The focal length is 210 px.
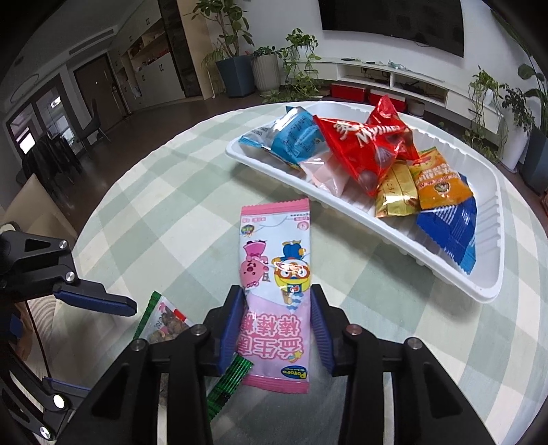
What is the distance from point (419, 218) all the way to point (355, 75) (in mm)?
2182

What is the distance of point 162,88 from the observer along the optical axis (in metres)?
2.631

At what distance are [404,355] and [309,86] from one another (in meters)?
2.189

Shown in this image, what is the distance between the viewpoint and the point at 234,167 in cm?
24.2

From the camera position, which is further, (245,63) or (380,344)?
(245,63)

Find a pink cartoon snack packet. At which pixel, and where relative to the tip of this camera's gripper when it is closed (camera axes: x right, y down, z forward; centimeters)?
[274, 246], offset (-0.2, -3.1, 0.9)

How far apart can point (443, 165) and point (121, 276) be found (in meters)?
0.318

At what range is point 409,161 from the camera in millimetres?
170

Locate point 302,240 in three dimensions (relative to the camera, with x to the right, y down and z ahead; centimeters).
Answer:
(1.8, 0.2, 13.8)

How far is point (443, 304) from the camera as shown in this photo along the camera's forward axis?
0.341ft

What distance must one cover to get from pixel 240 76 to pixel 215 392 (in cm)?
260.1

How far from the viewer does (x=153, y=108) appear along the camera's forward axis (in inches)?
123.03

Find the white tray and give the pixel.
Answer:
(498, 239)

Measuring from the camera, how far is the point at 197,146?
31.9cm

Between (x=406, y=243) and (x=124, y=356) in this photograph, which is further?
(x=406, y=243)

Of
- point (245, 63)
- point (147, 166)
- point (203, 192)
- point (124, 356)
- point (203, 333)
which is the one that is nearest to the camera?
point (124, 356)

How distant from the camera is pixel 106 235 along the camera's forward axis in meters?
0.216

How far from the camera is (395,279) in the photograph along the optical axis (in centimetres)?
12.3

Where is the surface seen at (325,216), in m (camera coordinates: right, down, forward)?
(0.040, -0.017, 0.164)
